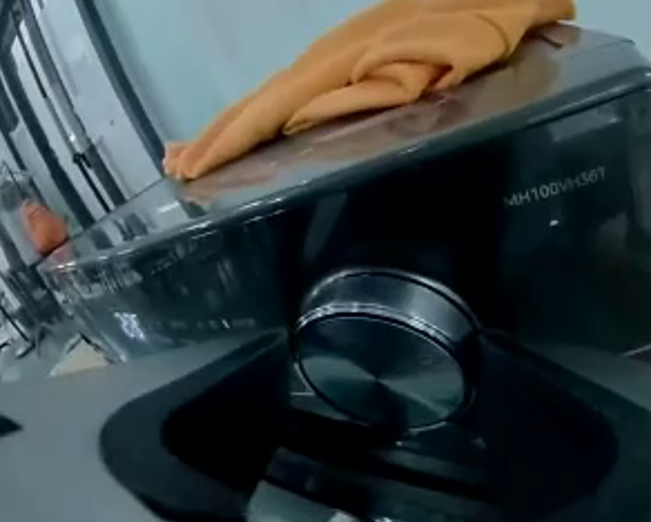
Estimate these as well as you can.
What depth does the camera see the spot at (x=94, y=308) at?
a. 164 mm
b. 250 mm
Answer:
b
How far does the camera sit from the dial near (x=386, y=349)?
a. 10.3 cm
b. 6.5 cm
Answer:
a
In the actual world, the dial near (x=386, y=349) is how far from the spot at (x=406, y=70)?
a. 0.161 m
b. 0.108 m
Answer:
b
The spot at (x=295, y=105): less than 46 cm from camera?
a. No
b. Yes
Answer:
b
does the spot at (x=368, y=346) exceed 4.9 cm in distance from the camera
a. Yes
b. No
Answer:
a
